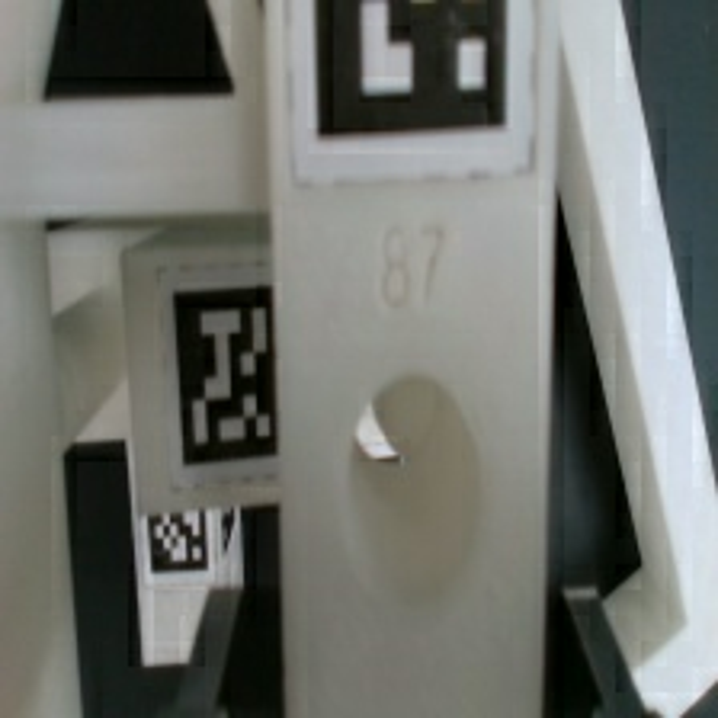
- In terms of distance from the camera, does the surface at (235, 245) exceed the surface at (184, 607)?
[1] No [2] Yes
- [1]
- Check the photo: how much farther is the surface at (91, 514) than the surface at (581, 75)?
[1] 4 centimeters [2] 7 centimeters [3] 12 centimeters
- [1]
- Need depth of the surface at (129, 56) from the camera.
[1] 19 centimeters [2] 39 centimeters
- [1]
